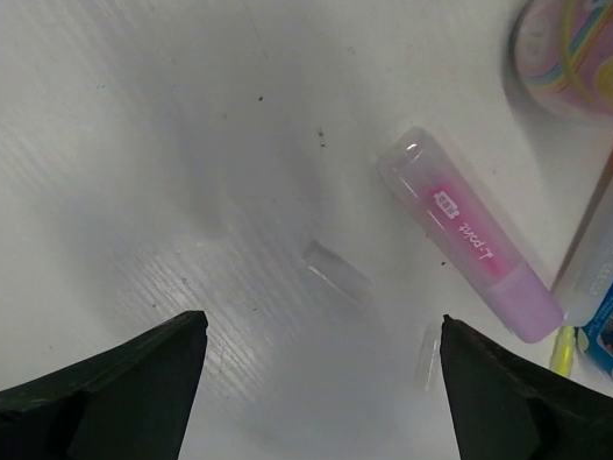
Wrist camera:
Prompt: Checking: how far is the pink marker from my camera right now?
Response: Around 0.164 m.

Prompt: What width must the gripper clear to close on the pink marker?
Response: Around 0.023 m.

